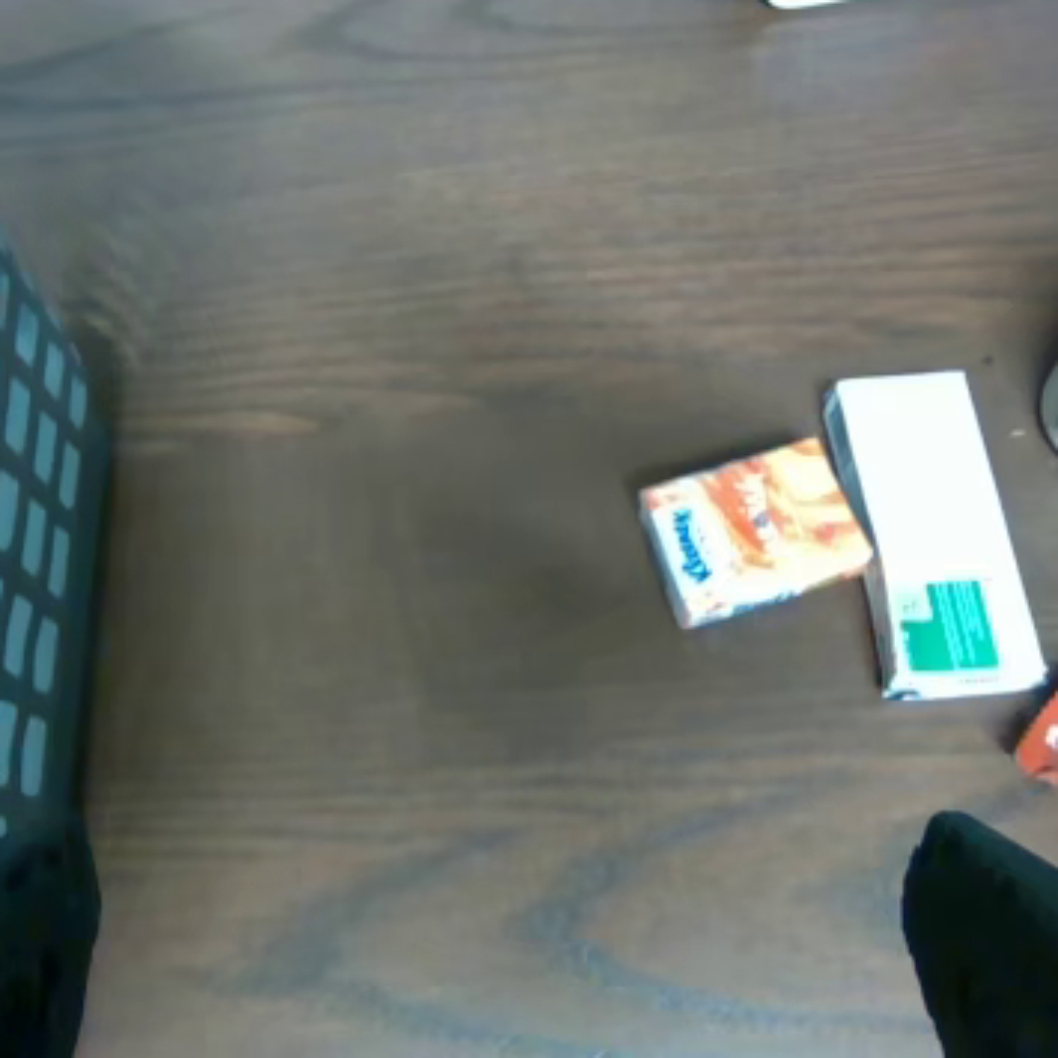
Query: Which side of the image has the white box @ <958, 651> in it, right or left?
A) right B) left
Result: A
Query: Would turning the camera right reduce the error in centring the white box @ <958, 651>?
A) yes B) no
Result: A
